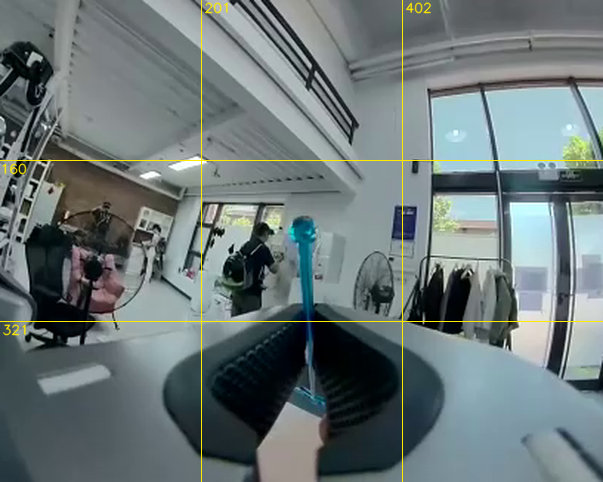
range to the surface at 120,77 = 1.73 m.
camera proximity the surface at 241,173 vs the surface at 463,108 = The surface at 463,108.
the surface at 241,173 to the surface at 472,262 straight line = 3.98 m.
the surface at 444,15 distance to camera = 1.90 m.
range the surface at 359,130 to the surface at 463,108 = 1.77 m.
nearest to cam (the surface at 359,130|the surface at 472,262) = The surface at 472,262.
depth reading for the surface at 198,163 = 2.98 m.
